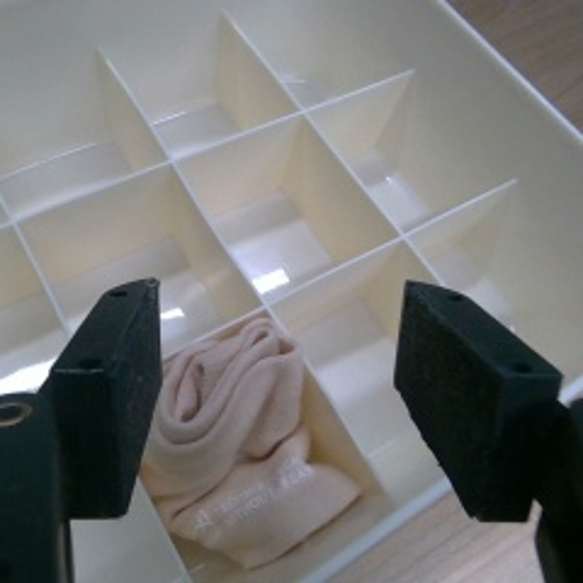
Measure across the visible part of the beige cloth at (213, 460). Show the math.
Real span ≈ 4.9 cm
Endpoints: (149, 489), (299, 424)
Span in pixels = √((299 − 149)² + (489 − 424)²) = 163 px
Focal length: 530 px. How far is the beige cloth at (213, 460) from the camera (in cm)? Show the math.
Distance = focal length × real span ÷ span in pixels = 530 × 4.9 ÷ 163 = 15.9 cm
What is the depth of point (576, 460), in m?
0.065
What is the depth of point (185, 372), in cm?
14.9
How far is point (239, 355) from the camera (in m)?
0.152
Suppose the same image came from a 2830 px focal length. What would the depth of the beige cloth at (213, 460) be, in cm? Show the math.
Distance = focal length × real span ÷ span in pixels = 2830 × 4.9 ÷ 163 = 85.1 cm
